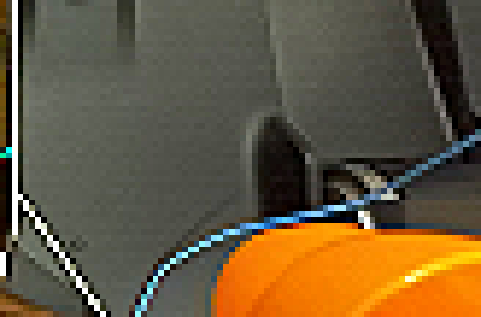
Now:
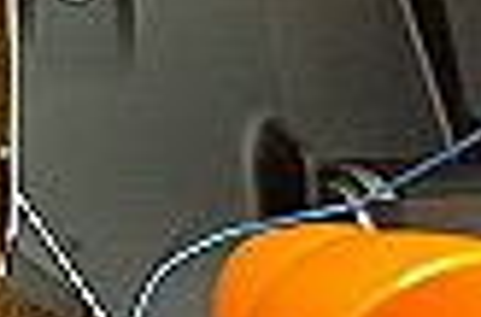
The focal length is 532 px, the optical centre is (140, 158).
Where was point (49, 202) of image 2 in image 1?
moved
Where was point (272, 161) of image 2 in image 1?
on the gripper
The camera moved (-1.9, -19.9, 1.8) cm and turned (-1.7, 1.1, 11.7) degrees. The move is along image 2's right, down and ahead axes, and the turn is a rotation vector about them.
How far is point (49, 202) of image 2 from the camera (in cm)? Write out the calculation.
In image 1: it moved, so can't triangulate
Depth ≈ 41.7 cm
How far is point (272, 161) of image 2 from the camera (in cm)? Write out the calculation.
In image 1: it moves with the camera, so can't triangulate
Depth ≈ 44.8 cm
